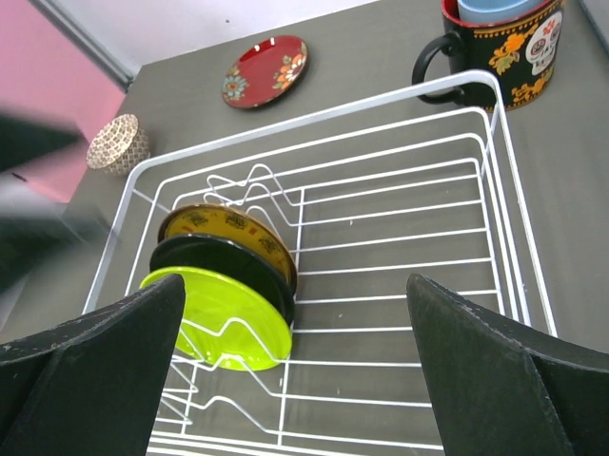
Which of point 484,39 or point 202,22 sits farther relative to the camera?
point 202,22

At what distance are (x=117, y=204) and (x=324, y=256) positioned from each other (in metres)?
0.414

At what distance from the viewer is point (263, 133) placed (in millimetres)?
389

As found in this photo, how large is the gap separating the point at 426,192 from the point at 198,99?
47.2cm

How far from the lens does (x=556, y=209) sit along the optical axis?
0.337m

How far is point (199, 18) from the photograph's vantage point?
2.312 feet

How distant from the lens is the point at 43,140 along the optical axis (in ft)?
0.698

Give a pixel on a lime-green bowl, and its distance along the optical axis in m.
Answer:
(224, 323), 0.339 m

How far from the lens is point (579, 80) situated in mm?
384

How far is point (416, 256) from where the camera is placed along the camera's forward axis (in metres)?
0.372

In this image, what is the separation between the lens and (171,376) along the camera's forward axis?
428 millimetres

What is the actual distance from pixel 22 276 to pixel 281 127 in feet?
0.906

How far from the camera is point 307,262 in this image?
42.2 cm

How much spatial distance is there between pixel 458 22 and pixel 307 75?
0.277 meters

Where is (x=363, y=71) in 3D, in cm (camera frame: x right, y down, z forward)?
(8.3, -22.7, 52.8)

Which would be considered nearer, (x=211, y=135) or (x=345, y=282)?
(x=345, y=282)

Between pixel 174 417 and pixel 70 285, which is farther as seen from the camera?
pixel 70 285

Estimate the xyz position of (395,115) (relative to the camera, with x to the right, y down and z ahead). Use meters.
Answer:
(0.113, -0.145, 0.465)

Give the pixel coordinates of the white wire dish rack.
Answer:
[333, 114]

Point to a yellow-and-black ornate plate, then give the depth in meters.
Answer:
[228,228], 0.362 meters

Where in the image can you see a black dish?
(228, 271)
